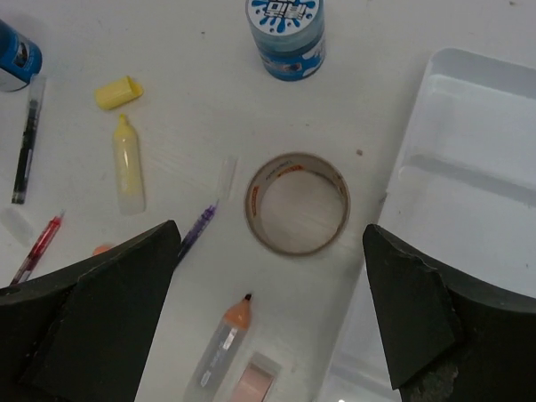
Comparing distances from the fingertips to the orange highlighter and to the tray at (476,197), the shorter one belongs to the orange highlighter.
